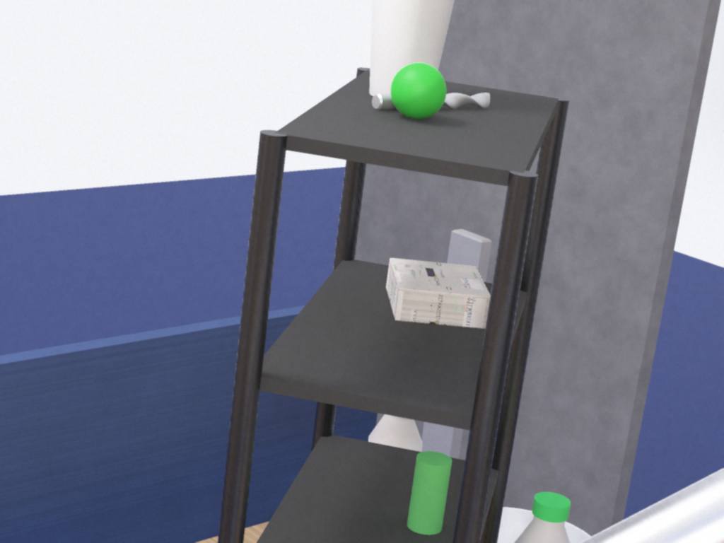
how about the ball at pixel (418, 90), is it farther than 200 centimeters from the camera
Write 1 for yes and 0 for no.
0

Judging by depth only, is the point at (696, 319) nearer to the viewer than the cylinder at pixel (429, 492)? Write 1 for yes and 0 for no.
0

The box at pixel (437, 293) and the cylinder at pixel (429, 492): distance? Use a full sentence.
The actual distance between the box at pixel (437, 293) and the cylinder at pixel (429, 492) is close to 16 centimeters.

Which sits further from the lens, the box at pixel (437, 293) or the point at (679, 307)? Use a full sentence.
Of the pair the point at (679, 307) and the box at pixel (437, 293), the one farther out is the point at (679, 307).

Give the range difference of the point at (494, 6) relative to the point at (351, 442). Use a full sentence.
The distance from the camera to the point at (494, 6) exceeds that to the point at (351, 442) by 194 centimeters.

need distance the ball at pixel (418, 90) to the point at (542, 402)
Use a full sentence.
The vector from the ball at pixel (418, 90) to the point at (542, 402) has a length of 233 centimeters.

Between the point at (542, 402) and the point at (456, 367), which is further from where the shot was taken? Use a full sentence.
Of the two, the point at (456, 367) and the point at (542, 402), the farther is the point at (542, 402).

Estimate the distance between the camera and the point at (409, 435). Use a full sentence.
The point at (409, 435) is at a depth of 151 centimeters.

